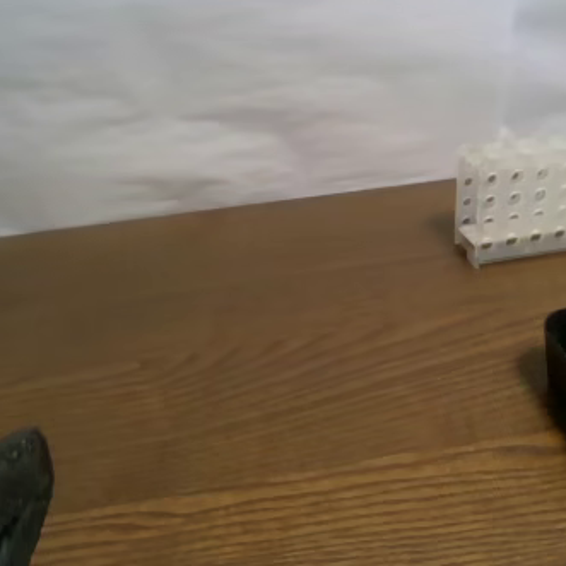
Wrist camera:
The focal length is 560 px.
Question: Compute the lateral displacement of the white perforated rack near (565, 192) from the center of the fingertips.
(a) right 0.198 m
(b) left 0.198 m
Answer: (a)

Question: Report the distance the white perforated rack near (565, 192) lies ahead of the fingertips along the gripper's heading.
(a) 0.213 m
(b) 0.377 m
Answer: (b)

